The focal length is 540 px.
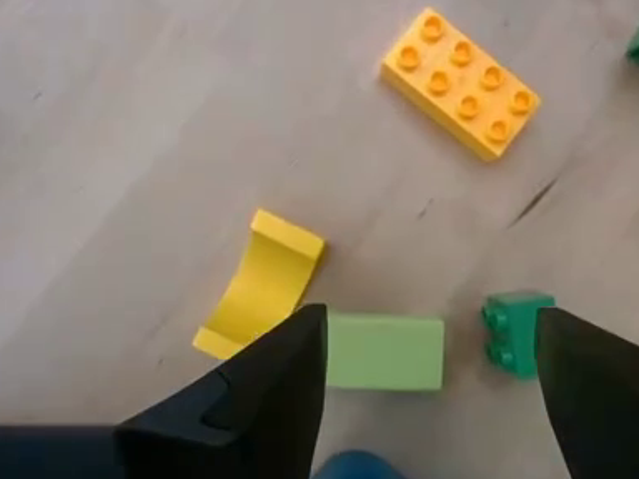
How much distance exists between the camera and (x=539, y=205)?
242mm

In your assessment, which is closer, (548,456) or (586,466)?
(586,466)

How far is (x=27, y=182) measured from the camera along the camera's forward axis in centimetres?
24.4

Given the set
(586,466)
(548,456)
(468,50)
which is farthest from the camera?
(548,456)

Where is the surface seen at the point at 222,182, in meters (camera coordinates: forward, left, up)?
(0.243, 0.042, 0.025)

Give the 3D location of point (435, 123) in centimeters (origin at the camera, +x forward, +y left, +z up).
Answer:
(24.2, -5.3, 5.3)

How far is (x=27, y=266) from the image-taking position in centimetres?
24.4

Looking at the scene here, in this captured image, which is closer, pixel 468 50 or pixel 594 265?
pixel 468 50

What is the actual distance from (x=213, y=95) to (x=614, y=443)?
0.21 meters

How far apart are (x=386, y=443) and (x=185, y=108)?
174 millimetres

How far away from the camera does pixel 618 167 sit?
0.24 metres

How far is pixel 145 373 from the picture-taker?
0.24 m

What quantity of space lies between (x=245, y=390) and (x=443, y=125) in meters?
0.19

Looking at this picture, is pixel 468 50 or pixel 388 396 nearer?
pixel 468 50

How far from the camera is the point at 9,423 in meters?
0.24

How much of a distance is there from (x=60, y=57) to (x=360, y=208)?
0.15 meters

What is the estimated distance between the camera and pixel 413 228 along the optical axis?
0.24 metres

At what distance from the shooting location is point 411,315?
24.2 cm

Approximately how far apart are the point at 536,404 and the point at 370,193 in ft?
0.41

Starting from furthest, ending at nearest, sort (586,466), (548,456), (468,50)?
(548,456) → (468,50) → (586,466)

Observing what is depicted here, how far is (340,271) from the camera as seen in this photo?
0.24 m

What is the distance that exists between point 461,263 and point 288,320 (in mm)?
160

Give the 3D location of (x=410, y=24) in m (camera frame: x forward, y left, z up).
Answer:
(0.242, -0.042, 0.098)
